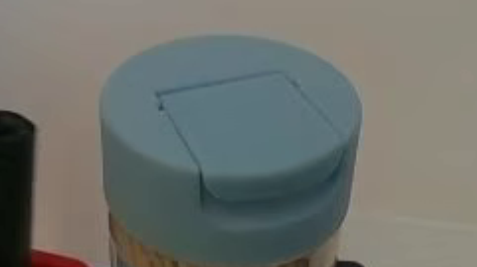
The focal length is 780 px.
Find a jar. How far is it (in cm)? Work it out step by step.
Position in the image: (230, 133)
Edge pixels: (111, 246), (335, 246)
Span in the image = 335 - 111 = 224 px
Physical span ~ 4.0 cm
Distance = focal length * physical span / span in the image = 780 * 4.0 / 224 = 13.9 cm
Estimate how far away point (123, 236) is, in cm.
13.9
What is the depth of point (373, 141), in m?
0.470
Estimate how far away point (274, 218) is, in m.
0.126
